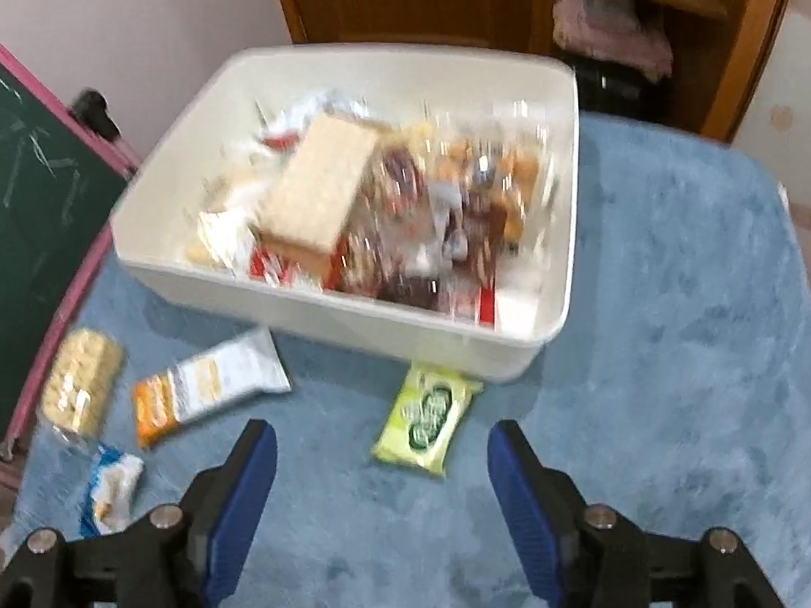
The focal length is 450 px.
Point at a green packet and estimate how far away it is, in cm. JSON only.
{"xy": [428, 419], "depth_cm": 26.3}
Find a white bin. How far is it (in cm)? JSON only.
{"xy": [322, 313], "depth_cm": 25.3}
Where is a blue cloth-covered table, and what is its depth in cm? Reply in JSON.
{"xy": [673, 357], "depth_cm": 26.8}
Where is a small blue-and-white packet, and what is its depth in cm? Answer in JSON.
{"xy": [113, 489], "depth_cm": 26.2}
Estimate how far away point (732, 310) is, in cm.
27.3
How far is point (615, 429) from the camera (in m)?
0.254
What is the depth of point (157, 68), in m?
0.937
